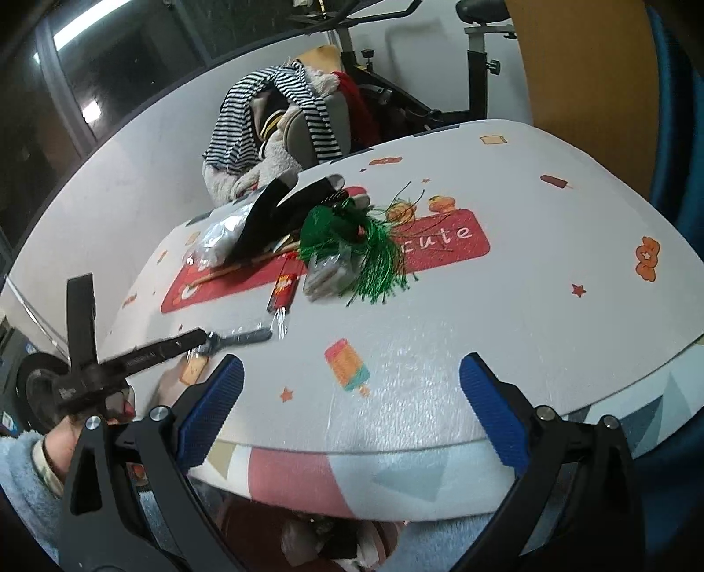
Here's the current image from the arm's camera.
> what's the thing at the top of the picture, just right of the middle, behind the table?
an exercise bike
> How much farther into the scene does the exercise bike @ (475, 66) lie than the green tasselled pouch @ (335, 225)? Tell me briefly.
About 13.2 inches further away.
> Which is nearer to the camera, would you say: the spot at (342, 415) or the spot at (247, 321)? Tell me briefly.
The spot at (342, 415) is closer to the camera.
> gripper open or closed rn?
open
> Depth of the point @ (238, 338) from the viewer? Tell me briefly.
10.1 inches, roughly.
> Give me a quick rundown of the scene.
A white table with a cover printed with small treats and stars fills most of the view, with a pile of odds and ends on it, including black items, clear plastic and something green with shiny tassels. Behind it are a chair heaped with clothes, an exercise bike and dark windows. A person's hand in a fuzzy light blue sleeve shows at the lower left.
